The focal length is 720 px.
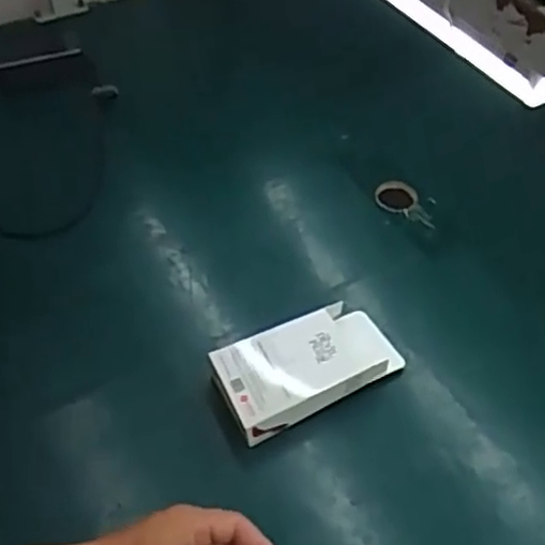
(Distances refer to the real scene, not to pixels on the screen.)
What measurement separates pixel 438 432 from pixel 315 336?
0.16m

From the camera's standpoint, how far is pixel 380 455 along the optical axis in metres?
0.71

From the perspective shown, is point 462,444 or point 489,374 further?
point 489,374

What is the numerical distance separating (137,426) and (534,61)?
53.4 centimetres

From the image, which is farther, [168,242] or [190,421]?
[168,242]

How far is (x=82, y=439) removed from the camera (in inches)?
28.85

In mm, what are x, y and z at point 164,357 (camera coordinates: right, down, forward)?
(-113, 89, 784)

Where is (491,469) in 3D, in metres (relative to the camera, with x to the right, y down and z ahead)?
(0.211, 0.188, 0.684)

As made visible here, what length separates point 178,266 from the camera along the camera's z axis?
2.790ft

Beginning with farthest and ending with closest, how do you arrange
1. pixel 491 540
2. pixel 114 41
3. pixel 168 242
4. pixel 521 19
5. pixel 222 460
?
pixel 114 41, pixel 168 242, pixel 222 460, pixel 491 540, pixel 521 19

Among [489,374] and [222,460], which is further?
[489,374]

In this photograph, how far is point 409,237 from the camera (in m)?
0.91

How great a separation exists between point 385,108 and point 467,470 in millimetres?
441

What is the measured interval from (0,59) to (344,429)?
0.75 meters

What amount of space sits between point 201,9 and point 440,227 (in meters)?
0.62

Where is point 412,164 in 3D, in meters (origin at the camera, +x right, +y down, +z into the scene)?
(0.180, -0.139, 0.904)

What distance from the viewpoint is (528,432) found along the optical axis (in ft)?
2.78

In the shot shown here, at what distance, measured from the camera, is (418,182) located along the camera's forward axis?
925 millimetres

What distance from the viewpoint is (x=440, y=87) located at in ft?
2.65

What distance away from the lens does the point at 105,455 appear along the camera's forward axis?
0.72 metres

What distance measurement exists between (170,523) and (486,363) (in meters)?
0.49

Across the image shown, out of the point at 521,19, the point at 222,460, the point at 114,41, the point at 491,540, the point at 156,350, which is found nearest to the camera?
the point at 521,19

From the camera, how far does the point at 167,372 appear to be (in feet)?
2.53
